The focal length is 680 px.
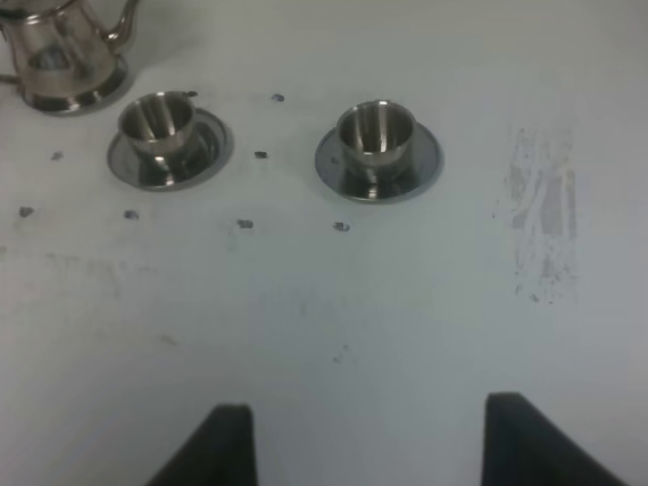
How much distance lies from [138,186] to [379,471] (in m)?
0.29

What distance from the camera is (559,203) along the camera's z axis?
0.48 m

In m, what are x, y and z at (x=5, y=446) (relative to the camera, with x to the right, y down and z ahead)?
(-0.183, 0.117, 0.398)

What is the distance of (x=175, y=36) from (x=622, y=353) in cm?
49.5

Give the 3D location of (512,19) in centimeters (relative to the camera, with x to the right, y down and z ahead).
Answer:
(17.4, -20.7, 64.3)

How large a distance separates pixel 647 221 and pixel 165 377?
0.33m

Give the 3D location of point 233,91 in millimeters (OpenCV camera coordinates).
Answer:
(-79, -133, 608)

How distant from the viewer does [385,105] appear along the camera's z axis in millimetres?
510

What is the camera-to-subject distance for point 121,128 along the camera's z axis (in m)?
0.52

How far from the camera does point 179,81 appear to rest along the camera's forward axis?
0.63 metres

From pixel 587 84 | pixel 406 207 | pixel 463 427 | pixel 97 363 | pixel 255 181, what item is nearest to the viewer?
pixel 463 427

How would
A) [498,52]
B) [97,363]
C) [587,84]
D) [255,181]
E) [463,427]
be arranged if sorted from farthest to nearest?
[498,52], [587,84], [255,181], [97,363], [463,427]

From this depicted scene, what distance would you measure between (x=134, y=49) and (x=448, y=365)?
0.45 metres

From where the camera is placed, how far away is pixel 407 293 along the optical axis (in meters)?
0.45

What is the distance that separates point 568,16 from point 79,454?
2.113 feet

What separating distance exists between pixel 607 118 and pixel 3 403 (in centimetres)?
47.4

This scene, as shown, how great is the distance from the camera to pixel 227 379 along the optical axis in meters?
0.41

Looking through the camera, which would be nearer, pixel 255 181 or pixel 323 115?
pixel 255 181

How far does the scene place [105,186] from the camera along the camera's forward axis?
1.770 ft

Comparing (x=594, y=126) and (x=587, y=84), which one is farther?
(x=587, y=84)

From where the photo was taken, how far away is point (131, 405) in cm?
40.8

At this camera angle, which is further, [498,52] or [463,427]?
[498,52]

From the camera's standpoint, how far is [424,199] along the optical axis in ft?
1.64
